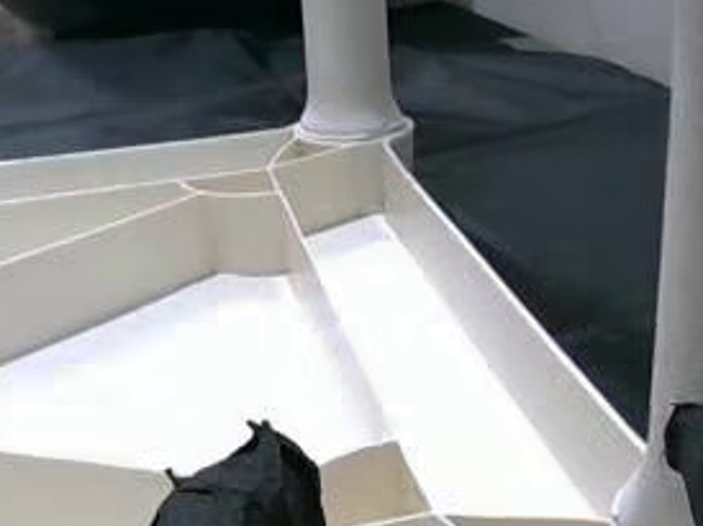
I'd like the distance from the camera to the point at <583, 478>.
About 9.2 inches from the camera.

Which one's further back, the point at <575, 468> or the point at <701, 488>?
My answer is the point at <575, 468>.

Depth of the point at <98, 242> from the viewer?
Approximately 14.5 inches.

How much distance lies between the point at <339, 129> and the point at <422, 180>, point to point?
About 2.0 inches.

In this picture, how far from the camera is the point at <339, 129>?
Its depth is about 18.2 inches.

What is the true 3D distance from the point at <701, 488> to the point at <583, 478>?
I get 5.7 inches.

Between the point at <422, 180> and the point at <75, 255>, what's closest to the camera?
The point at <75, 255> is closest.

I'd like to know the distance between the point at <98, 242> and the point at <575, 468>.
The distance is about 7.7 inches.

